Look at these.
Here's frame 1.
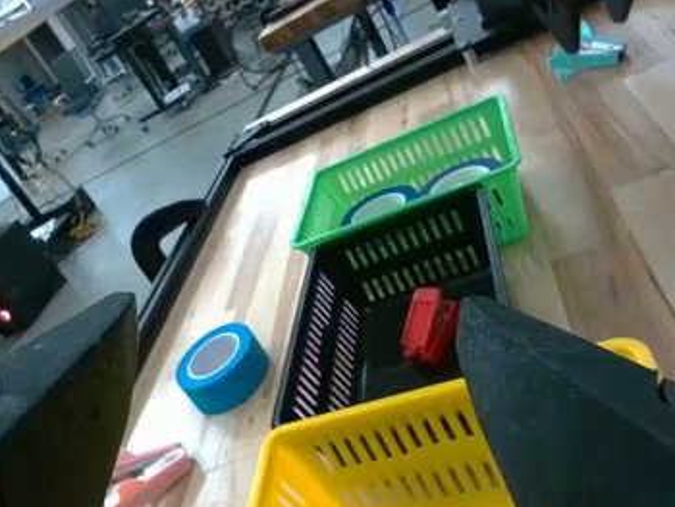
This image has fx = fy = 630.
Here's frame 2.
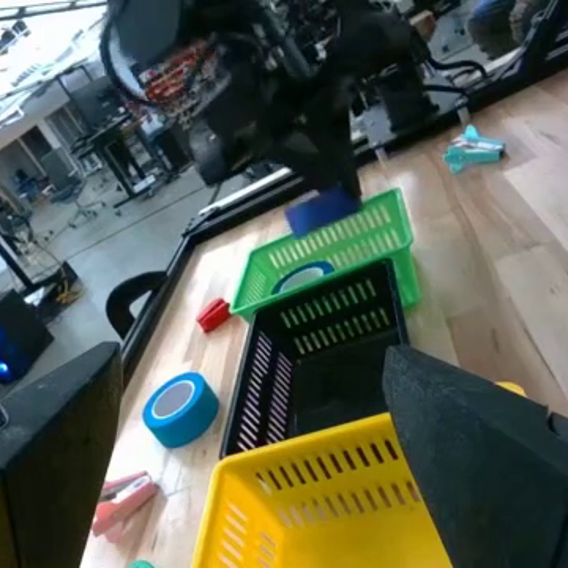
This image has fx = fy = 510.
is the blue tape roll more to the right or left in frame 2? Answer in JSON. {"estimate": "left"}
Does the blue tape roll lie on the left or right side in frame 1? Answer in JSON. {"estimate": "left"}
